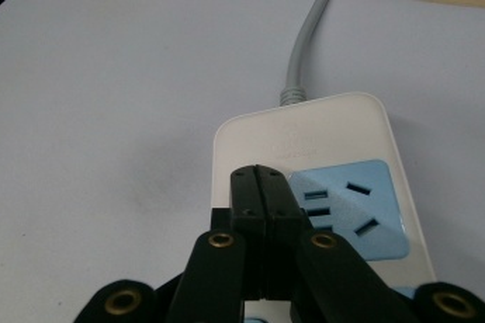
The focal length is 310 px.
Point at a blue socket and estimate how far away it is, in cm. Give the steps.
Location: (349, 207)
Endpoints: (314, 224), (397, 202)
Size in the image = sqrt((397 - 314)^2 + (224 - 202)^2) = 86 px
Real size: about 2.7 cm
Distance from the camera = focal length * real size / size in the image = 310 * 2.7 / 86 = 9.7 cm
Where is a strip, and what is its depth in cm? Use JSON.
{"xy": [319, 141], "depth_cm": 11.6}
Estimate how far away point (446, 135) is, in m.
0.129
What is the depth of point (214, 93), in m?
0.186
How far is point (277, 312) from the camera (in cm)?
7.7
